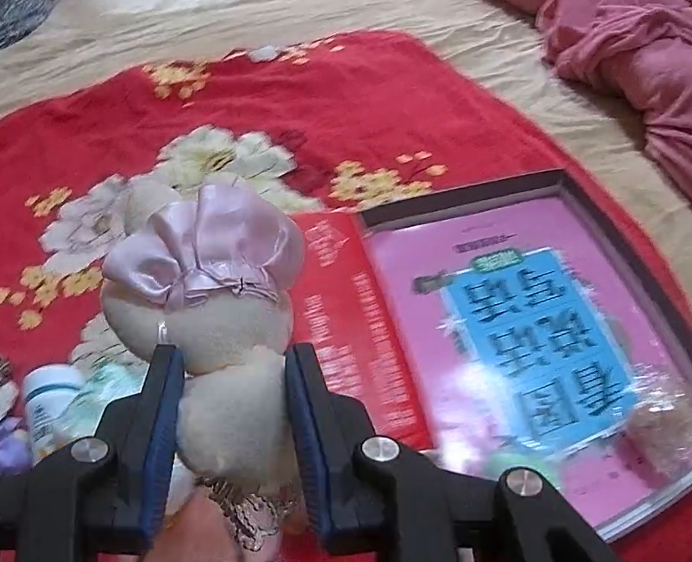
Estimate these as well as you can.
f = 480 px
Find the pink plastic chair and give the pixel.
This image doesn't seem to have a pink plastic chair in it.

Camera-to-cream plush rabbit range in m? Reply in plain English.
It's roughly 0.12 m from the lens.

Check whether the camera can see a white bottle. (Y/N)
Y

Does pixel <539, 406> lie beyond 0.16 m of the camera? (Y/N)
Y

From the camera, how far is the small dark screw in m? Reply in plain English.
This image doesn't seem to have a small dark screw in it.

Where in the image do you see a pink book, and how far from the camera (in m)?
<539, 329>, 0.34 m

